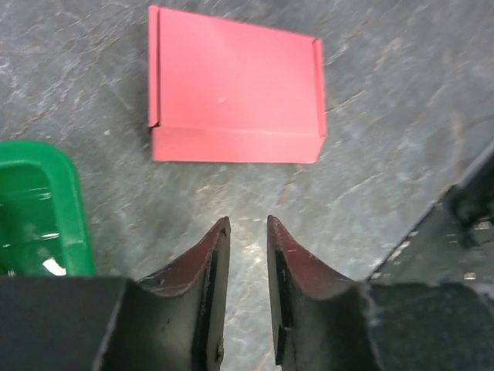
[request] Measuring x from the photo's centre, increasing to the left, is the green crate located at (x=43, y=229)'s horizontal error positive or negative?
[reply] positive
[request] Suppose you stand behind the camera facing the same way. Which shoulder, right or left, is the green crate located at (x=43, y=229) closer to?
[reply] left
